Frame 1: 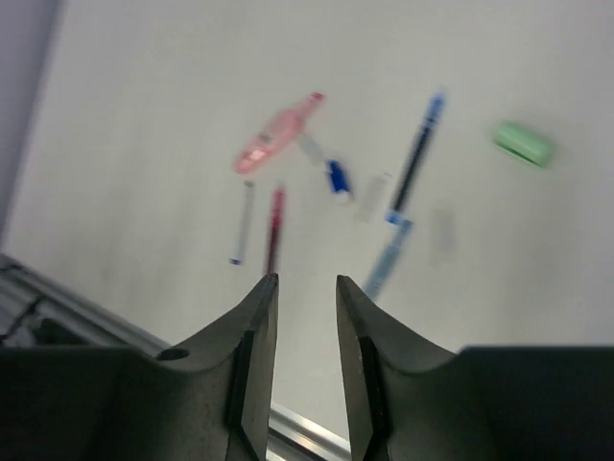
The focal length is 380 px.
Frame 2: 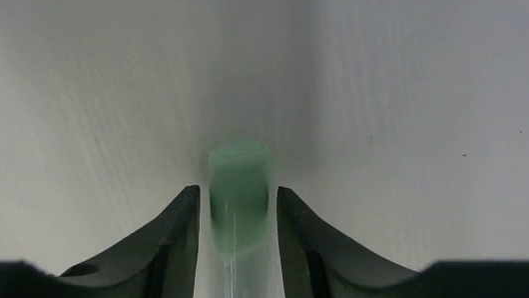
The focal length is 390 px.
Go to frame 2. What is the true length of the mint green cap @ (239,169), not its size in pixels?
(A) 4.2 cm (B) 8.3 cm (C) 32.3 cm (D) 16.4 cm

(A) 4.2 cm

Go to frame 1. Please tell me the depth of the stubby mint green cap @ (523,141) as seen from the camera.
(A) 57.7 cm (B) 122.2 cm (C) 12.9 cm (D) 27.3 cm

(D) 27.3 cm

